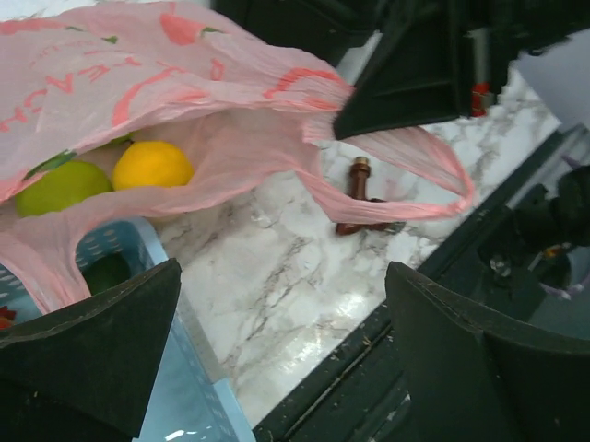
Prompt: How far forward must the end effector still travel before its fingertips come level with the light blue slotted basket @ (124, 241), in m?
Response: 0.102 m

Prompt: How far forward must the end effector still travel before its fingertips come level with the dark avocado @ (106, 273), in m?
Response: 0.076 m

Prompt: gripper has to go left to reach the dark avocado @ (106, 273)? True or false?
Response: true

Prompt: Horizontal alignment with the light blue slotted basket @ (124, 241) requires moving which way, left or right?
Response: left

